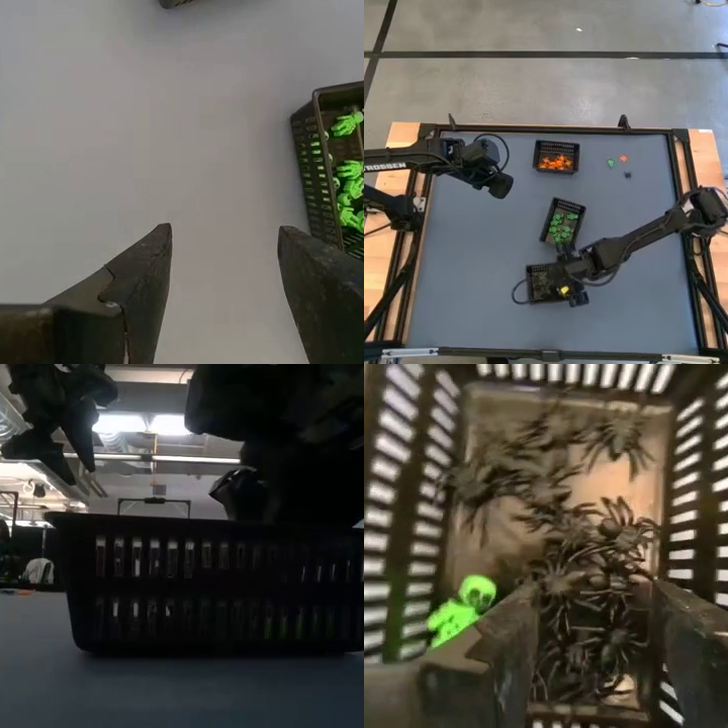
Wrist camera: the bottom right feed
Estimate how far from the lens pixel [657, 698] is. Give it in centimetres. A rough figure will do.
13
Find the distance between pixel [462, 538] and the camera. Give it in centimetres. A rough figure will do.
14
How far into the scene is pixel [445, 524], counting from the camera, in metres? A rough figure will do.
0.13
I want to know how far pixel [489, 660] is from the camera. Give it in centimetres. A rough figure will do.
6
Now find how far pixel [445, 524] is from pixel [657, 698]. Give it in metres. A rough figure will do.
0.11
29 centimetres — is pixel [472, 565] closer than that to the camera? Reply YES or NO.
YES.
